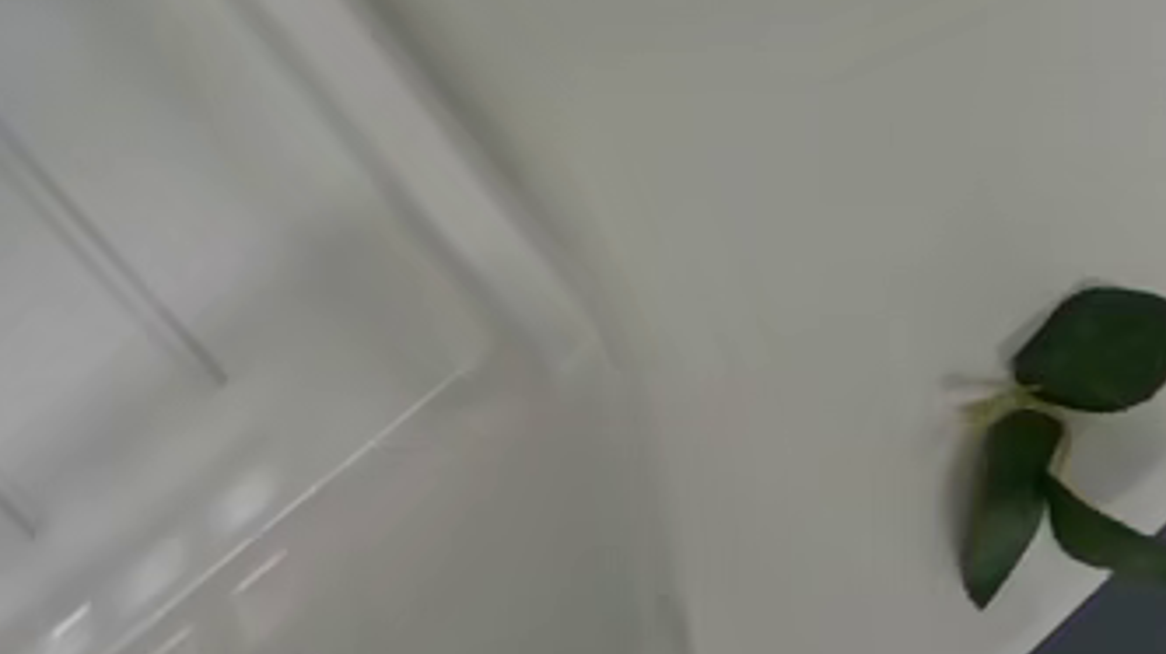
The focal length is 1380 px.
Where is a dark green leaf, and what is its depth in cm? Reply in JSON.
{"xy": [1097, 344], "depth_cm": 36.0}
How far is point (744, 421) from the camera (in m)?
0.34
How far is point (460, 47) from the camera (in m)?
0.31
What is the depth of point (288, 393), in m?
0.30
